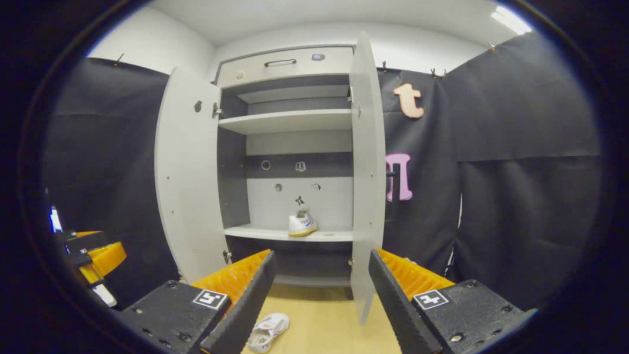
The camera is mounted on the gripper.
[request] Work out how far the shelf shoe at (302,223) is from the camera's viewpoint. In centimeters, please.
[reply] Roughly 61.0 cm
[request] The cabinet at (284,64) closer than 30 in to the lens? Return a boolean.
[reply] True
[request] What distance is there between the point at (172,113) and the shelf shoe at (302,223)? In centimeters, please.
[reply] Roughly 55.2 cm
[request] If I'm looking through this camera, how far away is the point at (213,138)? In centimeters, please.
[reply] Roughly 56.0 cm
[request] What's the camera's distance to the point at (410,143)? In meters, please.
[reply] Roughly 0.998 m
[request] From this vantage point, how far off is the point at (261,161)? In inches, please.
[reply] Roughly 32.7 in
